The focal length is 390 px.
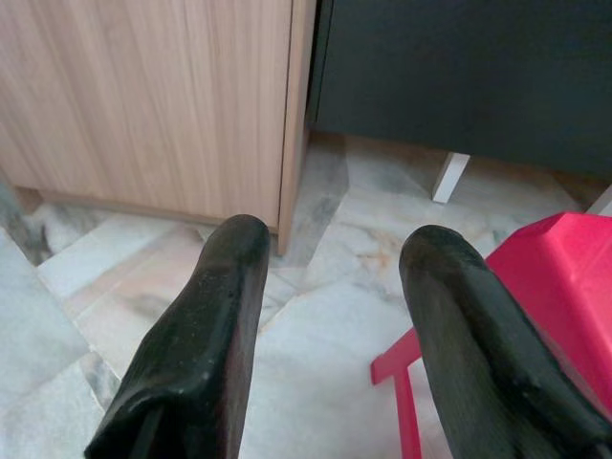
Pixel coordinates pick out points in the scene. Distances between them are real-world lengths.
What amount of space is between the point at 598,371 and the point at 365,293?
543 mm

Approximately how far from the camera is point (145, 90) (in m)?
0.578

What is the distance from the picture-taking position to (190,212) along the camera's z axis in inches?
30.31

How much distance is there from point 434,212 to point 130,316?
71.6cm

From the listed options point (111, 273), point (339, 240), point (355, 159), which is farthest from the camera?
point (355, 159)

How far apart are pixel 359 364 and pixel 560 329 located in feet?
1.449

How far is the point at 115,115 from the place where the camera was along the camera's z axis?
2.029 ft

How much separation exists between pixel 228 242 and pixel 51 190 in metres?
0.849

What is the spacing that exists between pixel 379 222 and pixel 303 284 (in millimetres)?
259

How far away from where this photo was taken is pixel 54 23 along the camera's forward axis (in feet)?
1.705

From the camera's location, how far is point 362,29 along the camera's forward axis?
63.0 centimetres

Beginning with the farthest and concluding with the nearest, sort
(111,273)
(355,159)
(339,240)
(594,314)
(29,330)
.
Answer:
(355,159)
(339,240)
(111,273)
(29,330)
(594,314)

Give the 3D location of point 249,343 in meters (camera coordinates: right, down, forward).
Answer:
(-0.012, 0.023, 0.079)

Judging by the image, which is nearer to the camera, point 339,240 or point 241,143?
point 241,143

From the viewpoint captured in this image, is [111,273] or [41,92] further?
[111,273]

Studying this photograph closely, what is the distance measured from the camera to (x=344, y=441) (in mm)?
608

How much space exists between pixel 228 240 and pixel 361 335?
0.683m

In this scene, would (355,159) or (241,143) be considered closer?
(241,143)

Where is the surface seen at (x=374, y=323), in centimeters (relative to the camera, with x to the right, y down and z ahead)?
(12.1, 17.9, 75.3)

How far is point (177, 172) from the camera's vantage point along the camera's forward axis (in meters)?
0.694

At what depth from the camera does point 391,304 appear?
78.6 cm

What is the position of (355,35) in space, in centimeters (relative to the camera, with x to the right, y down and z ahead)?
(7.2, -31.8, 64.0)

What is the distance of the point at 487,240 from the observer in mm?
930
